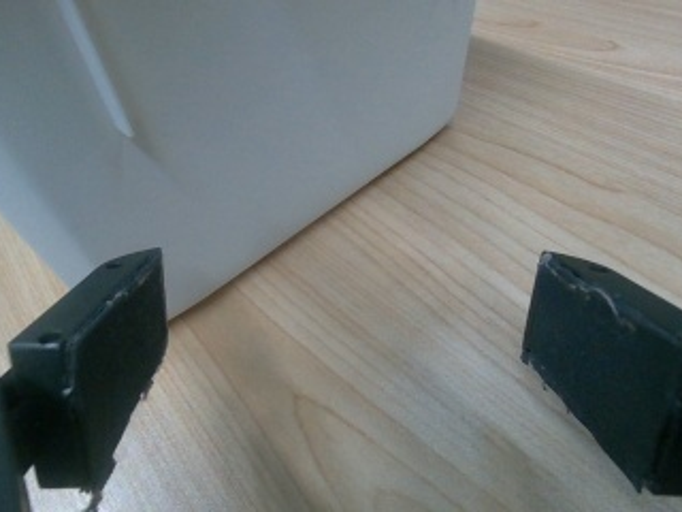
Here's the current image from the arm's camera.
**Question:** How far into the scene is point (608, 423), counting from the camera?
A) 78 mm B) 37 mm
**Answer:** A) 78 mm

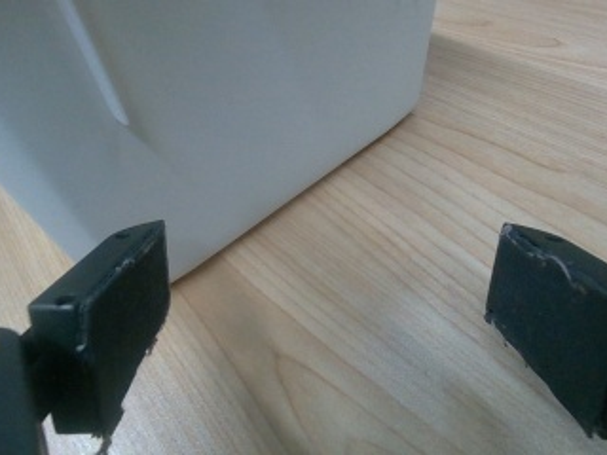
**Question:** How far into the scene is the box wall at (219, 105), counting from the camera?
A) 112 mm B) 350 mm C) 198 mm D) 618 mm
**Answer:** A) 112 mm

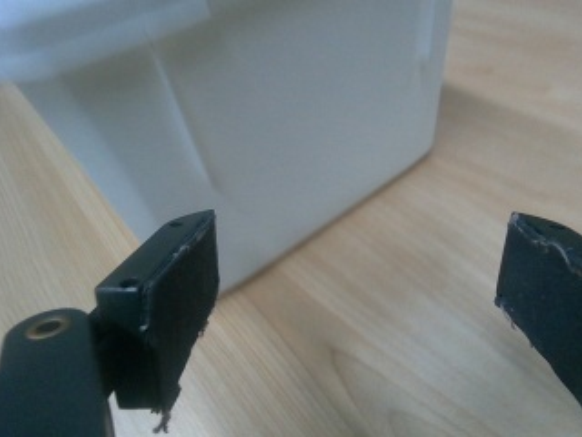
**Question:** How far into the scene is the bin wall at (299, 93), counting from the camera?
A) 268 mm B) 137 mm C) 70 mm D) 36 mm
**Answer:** B) 137 mm

